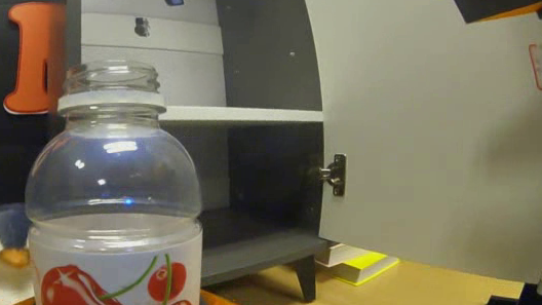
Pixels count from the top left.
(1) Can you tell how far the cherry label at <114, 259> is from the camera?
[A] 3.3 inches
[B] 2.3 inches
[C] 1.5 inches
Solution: A
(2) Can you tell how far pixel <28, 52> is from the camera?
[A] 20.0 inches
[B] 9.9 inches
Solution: A
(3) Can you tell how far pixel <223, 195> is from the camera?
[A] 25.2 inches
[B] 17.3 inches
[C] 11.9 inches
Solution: A
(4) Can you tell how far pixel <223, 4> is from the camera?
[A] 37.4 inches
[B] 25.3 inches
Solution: B
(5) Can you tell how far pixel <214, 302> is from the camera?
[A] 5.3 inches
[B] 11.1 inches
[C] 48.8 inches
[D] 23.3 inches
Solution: A
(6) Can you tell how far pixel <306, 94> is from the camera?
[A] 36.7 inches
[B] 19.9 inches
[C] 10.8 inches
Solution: B
